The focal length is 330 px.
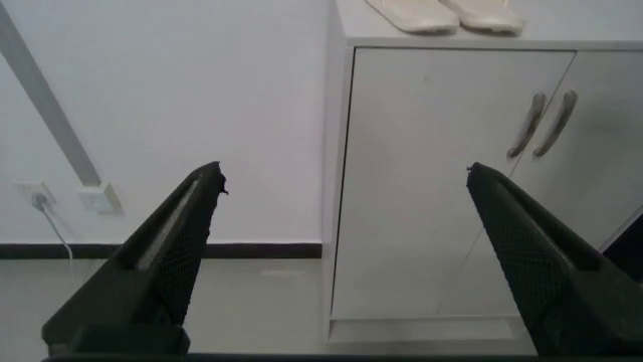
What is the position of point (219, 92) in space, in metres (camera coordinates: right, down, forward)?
(-0.173, -0.162, 0.572)

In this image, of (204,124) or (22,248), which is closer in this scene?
(204,124)

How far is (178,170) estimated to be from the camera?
67.4cm

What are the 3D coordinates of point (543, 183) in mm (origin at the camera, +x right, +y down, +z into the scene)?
(290, -2, 422)

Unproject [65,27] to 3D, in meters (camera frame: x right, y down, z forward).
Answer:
(-0.387, -0.241, 0.500)

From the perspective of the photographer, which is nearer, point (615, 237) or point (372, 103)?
point (372, 103)

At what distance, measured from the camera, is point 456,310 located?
2.170ft

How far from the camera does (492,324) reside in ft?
2.569

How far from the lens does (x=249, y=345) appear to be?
2.366 ft

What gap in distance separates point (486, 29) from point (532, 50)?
0.049 m

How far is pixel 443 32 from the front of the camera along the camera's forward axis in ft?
0.984

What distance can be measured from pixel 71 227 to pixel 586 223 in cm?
101.7

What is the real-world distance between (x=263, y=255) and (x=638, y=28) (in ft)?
2.556

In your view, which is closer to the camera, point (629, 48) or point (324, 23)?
point (629, 48)

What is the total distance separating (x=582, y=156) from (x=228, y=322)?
727mm

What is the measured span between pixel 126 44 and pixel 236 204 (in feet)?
1.203

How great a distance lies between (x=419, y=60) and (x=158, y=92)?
45.8 centimetres

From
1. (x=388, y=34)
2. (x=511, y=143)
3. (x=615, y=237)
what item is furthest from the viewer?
(x=615, y=237)

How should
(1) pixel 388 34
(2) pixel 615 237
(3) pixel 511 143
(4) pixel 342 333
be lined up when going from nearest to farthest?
(1) pixel 388 34, (3) pixel 511 143, (2) pixel 615 237, (4) pixel 342 333

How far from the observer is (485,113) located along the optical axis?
34.7 centimetres

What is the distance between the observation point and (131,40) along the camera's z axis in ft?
1.691

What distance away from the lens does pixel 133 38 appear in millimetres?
514

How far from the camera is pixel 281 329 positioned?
750 mm
